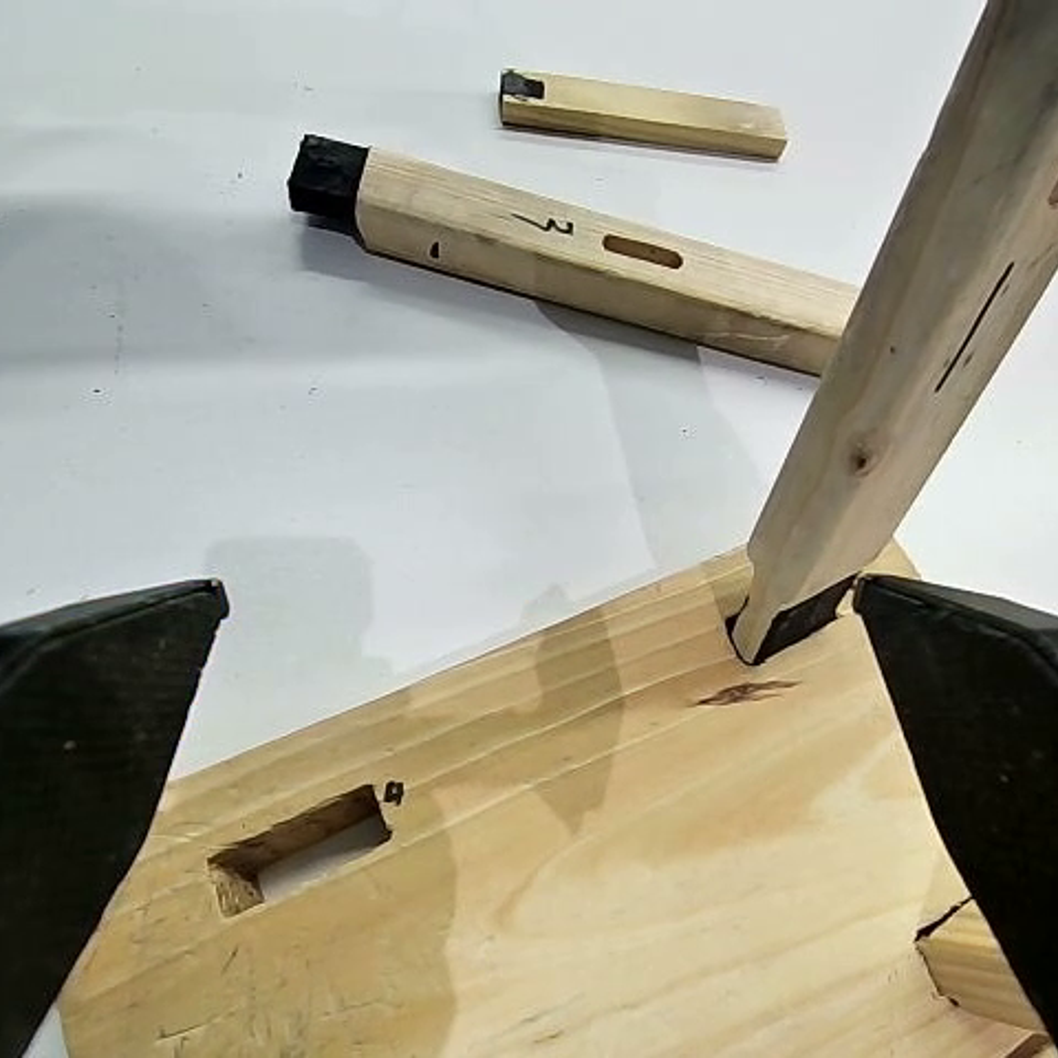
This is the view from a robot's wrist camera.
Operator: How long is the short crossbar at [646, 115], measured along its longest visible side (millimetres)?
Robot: 135
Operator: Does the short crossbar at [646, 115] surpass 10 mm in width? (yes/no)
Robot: yes
